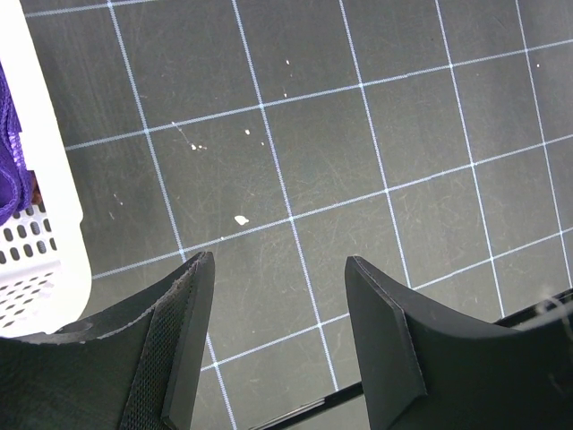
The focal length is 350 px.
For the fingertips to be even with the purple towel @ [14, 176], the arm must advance 7.5 cm.
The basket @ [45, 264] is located 22.8 cm from the end effector's fingertips.
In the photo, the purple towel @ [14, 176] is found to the left of the gripper.
